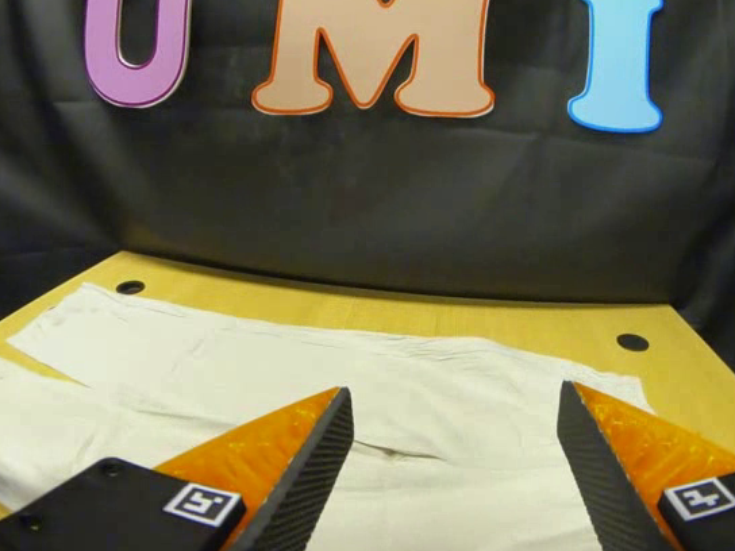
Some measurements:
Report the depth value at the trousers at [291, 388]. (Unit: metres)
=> 0.463 metres
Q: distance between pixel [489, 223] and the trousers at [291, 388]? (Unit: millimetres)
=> 356 millimetres
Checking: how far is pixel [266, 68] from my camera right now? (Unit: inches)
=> 19.4 inches
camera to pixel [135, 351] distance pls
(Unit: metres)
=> 0.483 metres
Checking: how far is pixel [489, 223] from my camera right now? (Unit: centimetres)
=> 57.3 centimetres
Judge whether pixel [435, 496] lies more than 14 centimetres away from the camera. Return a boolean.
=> True
